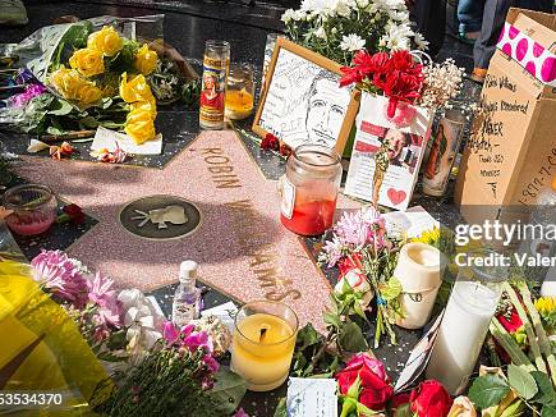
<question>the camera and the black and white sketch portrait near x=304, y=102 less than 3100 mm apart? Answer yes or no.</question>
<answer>Yes</answer>
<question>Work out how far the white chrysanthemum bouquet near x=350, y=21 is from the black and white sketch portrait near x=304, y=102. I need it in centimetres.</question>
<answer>19.9 cm</answer>
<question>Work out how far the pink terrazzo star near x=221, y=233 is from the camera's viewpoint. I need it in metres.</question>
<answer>1.477 m</answer>
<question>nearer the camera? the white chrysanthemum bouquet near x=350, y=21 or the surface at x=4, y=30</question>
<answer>The white chrysanthemum bouquet near x=350, y=21</answer>
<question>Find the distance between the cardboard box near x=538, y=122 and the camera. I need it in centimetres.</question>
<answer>147.7 cm</answer>
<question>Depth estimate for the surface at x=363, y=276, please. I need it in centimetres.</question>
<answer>133.8 cm</answer>
